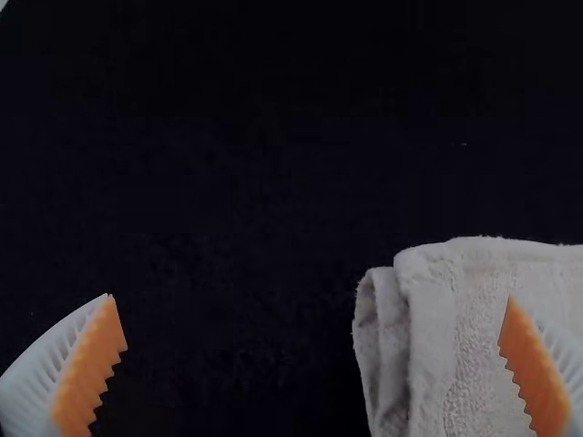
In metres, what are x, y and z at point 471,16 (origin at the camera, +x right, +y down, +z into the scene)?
(0.108, -0.149, 0.310)

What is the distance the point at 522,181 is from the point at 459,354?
0.13 meters

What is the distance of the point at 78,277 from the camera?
0.20 metres

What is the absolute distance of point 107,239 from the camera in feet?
0.68

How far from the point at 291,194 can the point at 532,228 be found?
123mm

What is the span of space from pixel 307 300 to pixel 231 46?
0.498 ft

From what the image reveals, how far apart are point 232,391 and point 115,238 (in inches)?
3.35

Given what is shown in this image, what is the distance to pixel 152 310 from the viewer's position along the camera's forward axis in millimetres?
196

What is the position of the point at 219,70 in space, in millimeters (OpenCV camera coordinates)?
(-53, -85, 256)

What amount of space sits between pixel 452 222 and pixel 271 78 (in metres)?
0.12

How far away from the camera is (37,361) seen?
8.2cm

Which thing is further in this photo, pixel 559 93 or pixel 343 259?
pixel 559 93

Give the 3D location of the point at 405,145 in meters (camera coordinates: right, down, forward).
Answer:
(0.044, -0.042, 0.248)

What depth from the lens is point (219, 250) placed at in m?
0.21

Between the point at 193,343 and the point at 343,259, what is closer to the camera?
the point at 193,343

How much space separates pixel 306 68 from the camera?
26.3 cm

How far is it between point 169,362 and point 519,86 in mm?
255

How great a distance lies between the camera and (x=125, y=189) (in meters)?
0.22

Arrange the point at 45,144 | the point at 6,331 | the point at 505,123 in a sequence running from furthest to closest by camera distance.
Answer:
the point at 505,123
the point at 45,144
the point at 6,331

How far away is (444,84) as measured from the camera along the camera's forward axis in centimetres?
27.3

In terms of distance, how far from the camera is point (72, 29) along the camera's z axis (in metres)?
0.26

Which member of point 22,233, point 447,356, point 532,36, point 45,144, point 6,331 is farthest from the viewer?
point 532,36

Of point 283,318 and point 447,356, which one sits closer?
point 447,356
